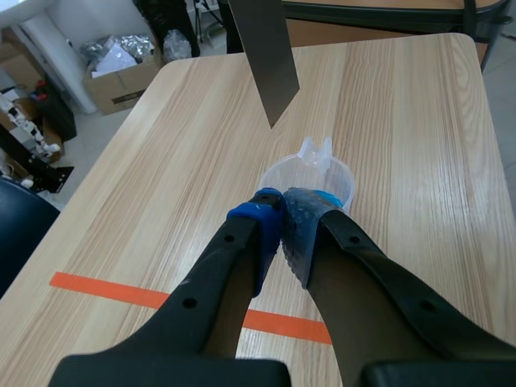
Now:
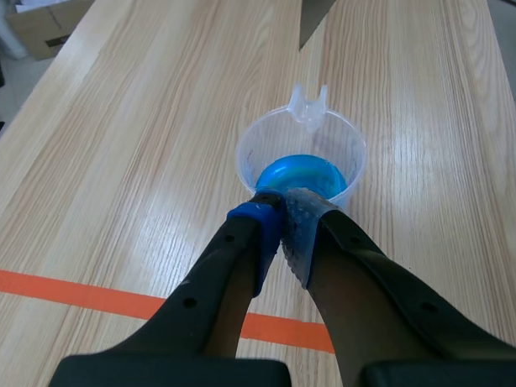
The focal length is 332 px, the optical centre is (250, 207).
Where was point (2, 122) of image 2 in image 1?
[72, 167]
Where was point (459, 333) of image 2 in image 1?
on the gripper
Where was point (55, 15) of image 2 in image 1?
[121, 78]
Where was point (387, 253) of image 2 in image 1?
hidden
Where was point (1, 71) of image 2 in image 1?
[74, 125]
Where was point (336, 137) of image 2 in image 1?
[335, 176]
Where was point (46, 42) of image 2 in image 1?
[112, 100]
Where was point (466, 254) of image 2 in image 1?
[448, 271]
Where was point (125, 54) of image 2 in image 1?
[180, 114]
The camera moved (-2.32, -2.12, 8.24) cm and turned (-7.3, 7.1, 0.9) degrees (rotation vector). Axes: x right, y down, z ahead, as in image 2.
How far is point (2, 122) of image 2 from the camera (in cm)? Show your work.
Same point in image 1: (72, 167)
Lens distortion: small
With the camera's turn undone = (72, 167) rotated by (7.3, -7.1, -0.9) degrees = (8, 121)
Shift in x = 8 - 2 = 6 px, too small to triangulate
Estimated depth ≈ 164.9 cm
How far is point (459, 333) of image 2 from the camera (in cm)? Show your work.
Same point in image 1: it moves with the camera, so can't triangulate
Estimated depth ≈ 5.2 cm
